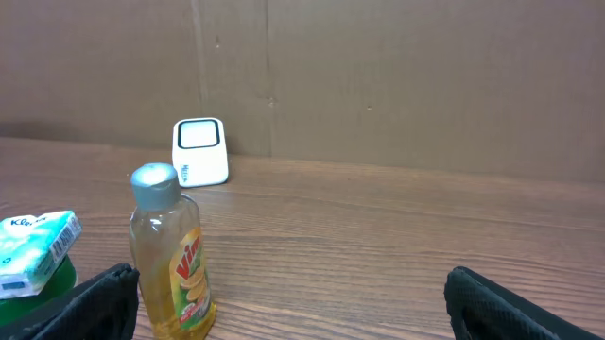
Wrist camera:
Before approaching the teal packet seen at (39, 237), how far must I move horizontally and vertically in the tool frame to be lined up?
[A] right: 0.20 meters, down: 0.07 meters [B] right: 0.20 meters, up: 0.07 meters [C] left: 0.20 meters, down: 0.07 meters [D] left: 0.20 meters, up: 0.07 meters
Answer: C
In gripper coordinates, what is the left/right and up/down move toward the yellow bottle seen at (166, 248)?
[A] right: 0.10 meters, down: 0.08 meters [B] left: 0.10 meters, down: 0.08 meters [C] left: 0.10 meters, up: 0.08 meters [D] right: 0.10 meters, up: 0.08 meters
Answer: B
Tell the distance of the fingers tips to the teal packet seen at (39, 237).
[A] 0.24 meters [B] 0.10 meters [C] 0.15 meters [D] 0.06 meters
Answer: A
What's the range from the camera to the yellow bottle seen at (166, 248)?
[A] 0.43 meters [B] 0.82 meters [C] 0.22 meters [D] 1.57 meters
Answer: C
